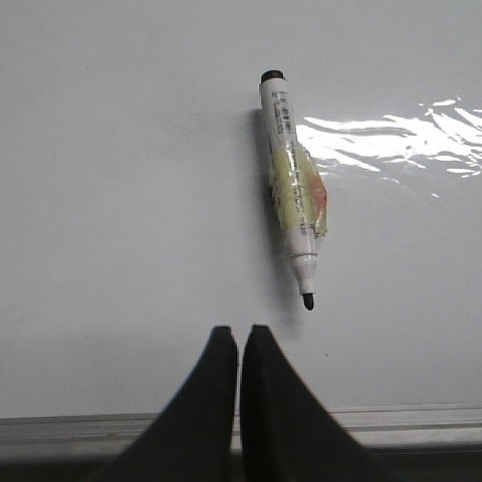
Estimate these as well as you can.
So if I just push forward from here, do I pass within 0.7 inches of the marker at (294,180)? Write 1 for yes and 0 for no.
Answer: 0
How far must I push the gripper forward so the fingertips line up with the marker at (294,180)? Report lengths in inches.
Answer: 5.6 inches
